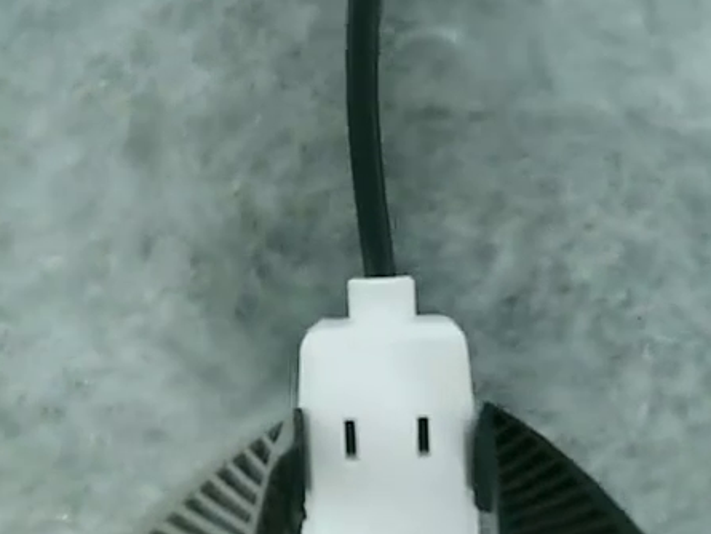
### Using depth, how far is pixel (x=197, y=339) from pixel (x=160, y=483), in m? Leave out the unit.
0.029

### Depth to pixel (x=219, y=526), please. I need it in m. Leave out the unit.
0.093

### Estimate the camera's range to pixel (x=568, y=371). I need it in m. Leave out the unit.
0.132

### What is the distance between the camera and pixel (x=197, y=339), in m? Leave out the unit.
0.137

### what's the real distance pixel (x=568, y=371) to pixel (x=569, y=197)
I need it in m. Leave out the unit.
0.032

### Tell me the distance between the camera and pixel (x=160, y=483). I need it in m. Leave out the unit.
0.140

### What distance is pixel (x=587, y=267) from the camera at, in m? Leave out the unit.
0.130

### From this vantage point, how far off is pixel (x=569, y=197), in m? Leave out the unit.
0.130

